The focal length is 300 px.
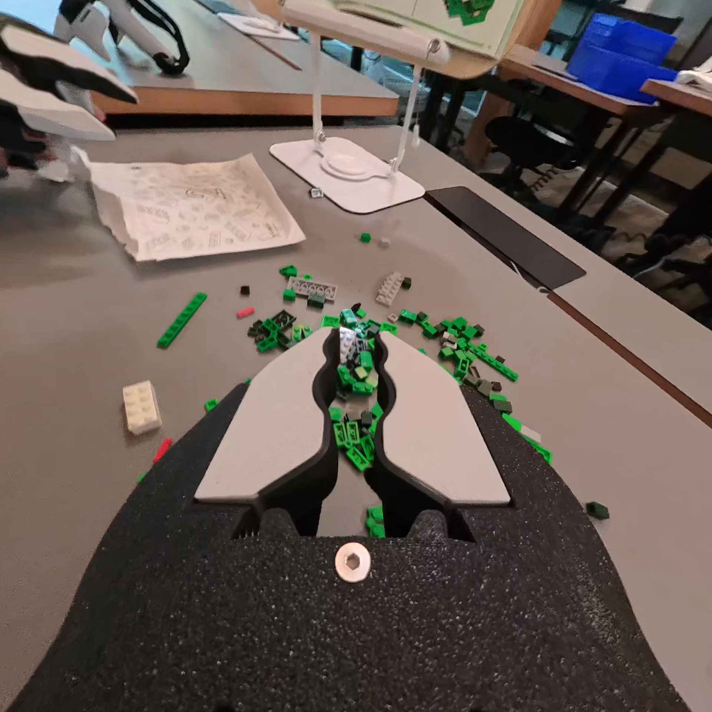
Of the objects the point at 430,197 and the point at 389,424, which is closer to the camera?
the point at 389,424

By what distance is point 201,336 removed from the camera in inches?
9.83

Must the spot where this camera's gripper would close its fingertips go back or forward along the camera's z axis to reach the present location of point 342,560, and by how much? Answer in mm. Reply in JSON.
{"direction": "back", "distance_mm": 93}

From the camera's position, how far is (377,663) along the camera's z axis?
4.0cm

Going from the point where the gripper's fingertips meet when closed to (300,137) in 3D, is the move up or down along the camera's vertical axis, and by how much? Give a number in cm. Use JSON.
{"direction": "up", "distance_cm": 38.1}

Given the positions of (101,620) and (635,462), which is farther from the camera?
(635,462)

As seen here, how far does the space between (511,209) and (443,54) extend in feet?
0.84

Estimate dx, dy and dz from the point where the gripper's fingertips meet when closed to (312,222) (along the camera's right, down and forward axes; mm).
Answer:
(-56, -160, 237)

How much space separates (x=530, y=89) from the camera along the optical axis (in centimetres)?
142.4

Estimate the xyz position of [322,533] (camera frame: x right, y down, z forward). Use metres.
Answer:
(-0.020, 0.107, 0.180)

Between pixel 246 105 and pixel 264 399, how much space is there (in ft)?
2.04

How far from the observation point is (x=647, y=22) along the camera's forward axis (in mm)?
1503

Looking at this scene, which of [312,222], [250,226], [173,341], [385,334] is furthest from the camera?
[312,222]

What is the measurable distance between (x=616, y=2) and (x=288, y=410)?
4337mm

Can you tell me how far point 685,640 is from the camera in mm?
178

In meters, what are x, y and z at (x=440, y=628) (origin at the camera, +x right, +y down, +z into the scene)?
(0.012, 0.039, 0.042)

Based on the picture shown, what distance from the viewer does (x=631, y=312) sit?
378 mm

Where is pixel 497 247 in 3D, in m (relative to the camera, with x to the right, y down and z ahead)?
(0.199, -0.153, 0.419)

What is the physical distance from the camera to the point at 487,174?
2.17 metres

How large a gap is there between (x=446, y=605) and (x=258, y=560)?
30mm

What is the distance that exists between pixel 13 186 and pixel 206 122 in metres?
0.30

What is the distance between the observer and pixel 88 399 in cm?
20.4

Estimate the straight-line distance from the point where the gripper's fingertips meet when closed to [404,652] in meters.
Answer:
0.12

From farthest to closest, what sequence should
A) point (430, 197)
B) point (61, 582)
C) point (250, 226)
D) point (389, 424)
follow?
point (430, 197) → point (250, 226) → point (61, 582) → point (389, 424)

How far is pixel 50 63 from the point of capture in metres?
0.24

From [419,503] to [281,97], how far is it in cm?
68.0
